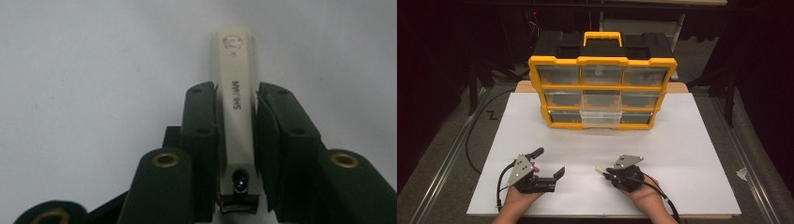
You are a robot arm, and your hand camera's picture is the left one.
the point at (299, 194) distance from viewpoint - 7.4 centimetres
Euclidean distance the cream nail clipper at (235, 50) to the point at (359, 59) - 5.6 centimetres
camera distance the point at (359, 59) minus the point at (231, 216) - 3.1 centimetres
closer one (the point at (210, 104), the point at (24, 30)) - The point at (210, 104)
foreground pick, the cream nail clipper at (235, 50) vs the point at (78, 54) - The cream nail clipper at (235, 50)
